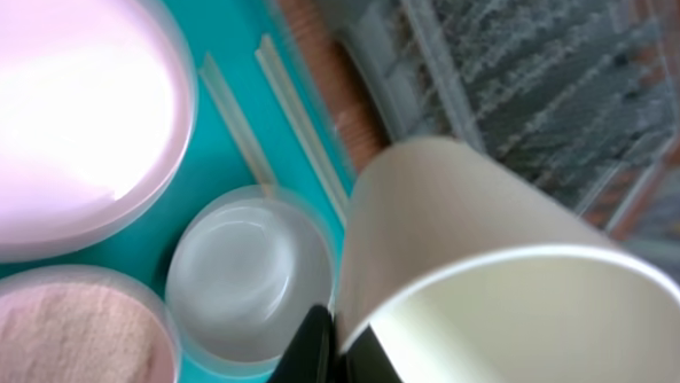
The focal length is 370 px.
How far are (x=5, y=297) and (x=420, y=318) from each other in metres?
0.231

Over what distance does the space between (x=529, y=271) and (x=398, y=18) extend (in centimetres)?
23.7

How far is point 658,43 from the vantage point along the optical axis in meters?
0.607

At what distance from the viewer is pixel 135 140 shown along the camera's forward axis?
0.812ft

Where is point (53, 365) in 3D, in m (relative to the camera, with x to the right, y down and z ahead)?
(-0.168, 0.102, 0.214)

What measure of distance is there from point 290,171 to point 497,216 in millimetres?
248

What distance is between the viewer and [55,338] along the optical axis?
8.49 inches

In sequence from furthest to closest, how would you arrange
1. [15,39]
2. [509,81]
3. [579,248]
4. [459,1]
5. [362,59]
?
[509,81] > [459,1] > [362,59] > [15,39] > [579,248]

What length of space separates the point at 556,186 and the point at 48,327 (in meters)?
0.553

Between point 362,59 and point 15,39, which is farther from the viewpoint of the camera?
point 362,59

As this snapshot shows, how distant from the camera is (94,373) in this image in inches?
8.79

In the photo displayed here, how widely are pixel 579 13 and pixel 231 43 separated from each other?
531mm

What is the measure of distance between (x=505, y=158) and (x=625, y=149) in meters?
0.228

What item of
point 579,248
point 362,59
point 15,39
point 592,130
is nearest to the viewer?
point 579,248

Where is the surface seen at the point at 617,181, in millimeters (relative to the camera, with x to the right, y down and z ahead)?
(363, -13, 487)

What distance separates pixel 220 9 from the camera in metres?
0.285

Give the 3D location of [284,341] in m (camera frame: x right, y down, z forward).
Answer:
(-0.041, 0.111, 0.275)

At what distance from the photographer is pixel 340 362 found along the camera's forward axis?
0.231ft

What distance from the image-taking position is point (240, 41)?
0.293 meters

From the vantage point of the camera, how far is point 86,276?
0.755 ft

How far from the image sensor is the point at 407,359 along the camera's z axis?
0.398 ft

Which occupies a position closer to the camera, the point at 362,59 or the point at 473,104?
the point at 362,59

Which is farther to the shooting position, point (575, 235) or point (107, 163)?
point (107, 163)
